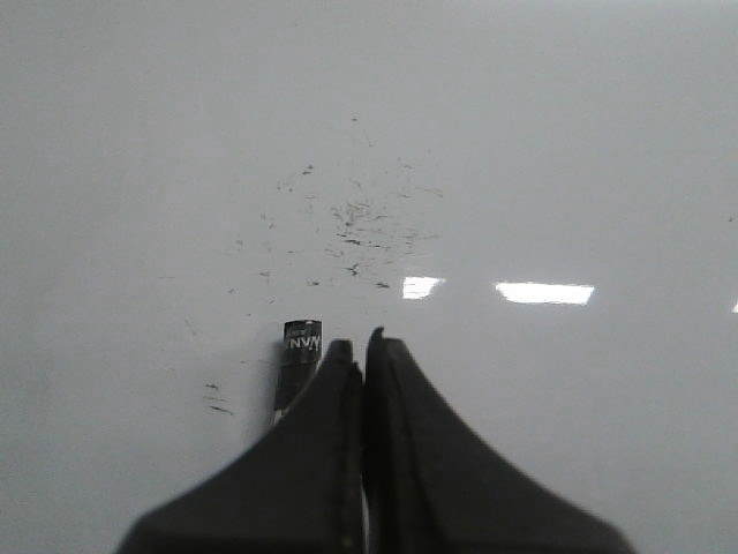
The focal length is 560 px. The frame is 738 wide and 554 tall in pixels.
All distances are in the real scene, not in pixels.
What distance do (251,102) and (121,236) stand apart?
113 mm

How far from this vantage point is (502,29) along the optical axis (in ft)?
1.16

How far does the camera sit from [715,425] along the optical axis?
1.059 ft

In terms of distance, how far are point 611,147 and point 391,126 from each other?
13.3cm

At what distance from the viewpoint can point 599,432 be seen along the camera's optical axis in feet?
1.06

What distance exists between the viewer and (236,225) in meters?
0.34

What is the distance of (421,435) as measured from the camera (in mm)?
81

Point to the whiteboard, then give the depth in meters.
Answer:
(577, 139), 0.344 meters

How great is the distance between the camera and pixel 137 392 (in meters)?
0.33

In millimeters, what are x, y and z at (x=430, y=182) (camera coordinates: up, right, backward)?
(41, 37, -342)

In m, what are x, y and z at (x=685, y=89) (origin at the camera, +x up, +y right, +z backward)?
(0.098, 0.192, -0.347)

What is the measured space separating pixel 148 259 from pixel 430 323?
173mm

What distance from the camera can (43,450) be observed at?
0.33 m

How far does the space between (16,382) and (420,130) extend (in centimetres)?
28.1

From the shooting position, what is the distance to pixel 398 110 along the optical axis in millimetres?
347

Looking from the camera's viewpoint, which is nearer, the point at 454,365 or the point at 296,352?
the point at 296,352

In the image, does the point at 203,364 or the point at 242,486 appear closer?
the point at 242,486

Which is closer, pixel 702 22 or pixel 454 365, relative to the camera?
pixel 454 365
